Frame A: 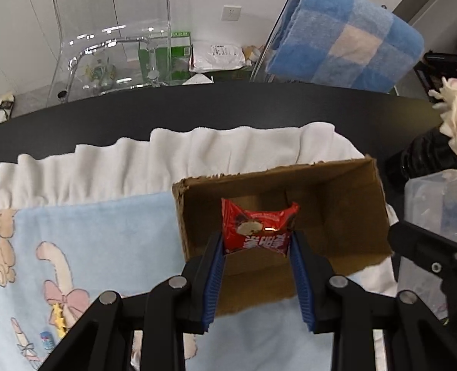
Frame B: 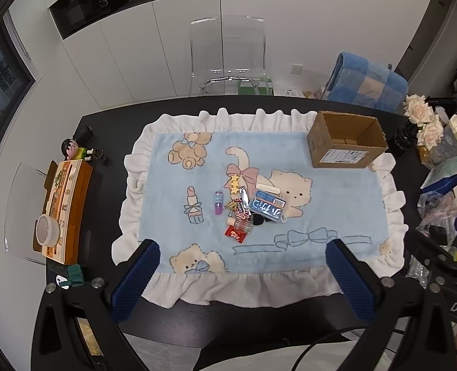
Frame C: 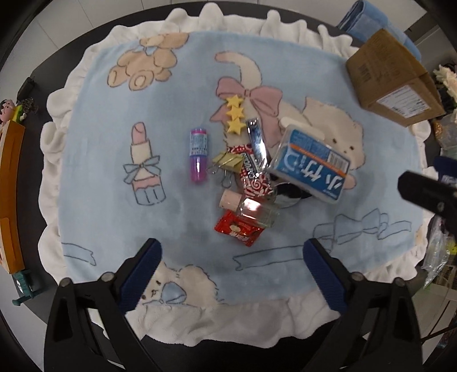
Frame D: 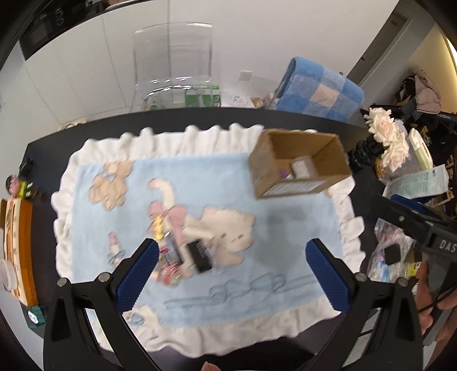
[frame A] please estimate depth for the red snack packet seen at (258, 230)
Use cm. 10.2
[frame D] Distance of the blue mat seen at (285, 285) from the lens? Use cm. 31.8
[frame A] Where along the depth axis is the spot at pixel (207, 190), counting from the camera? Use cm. 19.5
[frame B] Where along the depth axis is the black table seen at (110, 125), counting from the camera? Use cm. 58.4
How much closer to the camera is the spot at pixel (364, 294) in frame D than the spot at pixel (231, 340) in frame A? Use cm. 19.4
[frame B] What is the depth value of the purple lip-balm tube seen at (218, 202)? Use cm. 45.1
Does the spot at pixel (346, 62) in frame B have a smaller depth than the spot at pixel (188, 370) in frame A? no
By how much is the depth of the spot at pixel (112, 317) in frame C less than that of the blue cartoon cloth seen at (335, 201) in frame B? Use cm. 40.0
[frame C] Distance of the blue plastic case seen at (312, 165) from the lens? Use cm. 14.5
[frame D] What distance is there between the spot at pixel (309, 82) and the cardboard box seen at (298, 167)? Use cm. 41.5
